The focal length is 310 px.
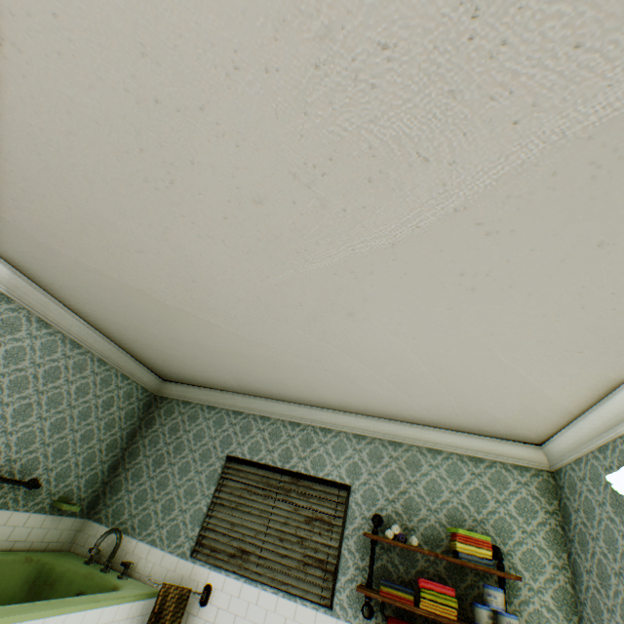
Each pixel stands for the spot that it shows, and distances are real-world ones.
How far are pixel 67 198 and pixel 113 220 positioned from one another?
0.31 meters

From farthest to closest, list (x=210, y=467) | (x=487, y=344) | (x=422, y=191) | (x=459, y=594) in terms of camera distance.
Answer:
(x=210, y=467) > (x=459, y=594) > (x=487, y=344) > (x=422, y=191)

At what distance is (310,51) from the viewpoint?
3.76ft

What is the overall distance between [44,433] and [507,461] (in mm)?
5379

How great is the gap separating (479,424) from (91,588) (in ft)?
15.4

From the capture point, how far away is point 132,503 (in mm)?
4219

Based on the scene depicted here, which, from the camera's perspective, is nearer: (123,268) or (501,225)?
(501,225)

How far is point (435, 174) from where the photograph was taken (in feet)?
4.58

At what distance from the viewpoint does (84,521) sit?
4176 mm

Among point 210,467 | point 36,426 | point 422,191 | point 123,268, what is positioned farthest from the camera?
point 210,467

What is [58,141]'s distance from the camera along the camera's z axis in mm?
1762

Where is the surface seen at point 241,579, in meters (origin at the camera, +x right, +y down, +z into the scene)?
(-0.79, 2.98, 3.48)

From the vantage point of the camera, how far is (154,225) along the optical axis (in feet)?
7.02

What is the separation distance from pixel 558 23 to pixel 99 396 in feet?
17.5

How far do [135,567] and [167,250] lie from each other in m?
3.96

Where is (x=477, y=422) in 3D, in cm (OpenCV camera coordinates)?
(185, 124, 349)

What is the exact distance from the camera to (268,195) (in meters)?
1.71

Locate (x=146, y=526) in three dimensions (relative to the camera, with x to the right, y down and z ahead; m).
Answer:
(-2.12, 2.75, 4.01)

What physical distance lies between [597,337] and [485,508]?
8.04ft

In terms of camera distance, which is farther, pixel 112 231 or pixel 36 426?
pixel 36 426

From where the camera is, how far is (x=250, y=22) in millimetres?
1124

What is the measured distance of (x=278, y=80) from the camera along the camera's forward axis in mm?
1249

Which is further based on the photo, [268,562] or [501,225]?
[268,562]
